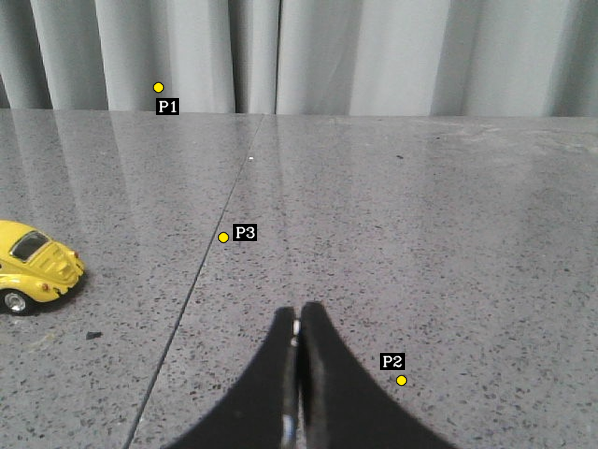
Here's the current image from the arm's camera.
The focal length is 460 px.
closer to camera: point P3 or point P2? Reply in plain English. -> For point P3 versus point P2, closer to the camera is point P2.
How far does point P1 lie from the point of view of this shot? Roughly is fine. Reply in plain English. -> The camera is separated from point P1 by 0.70 meters.
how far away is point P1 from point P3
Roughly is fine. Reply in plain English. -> The direct distance between point P3 and point P1 works out to 0.45 meters.
